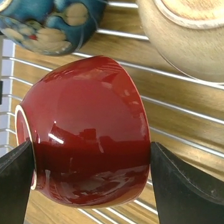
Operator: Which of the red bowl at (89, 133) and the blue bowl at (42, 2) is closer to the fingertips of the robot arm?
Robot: red bowl
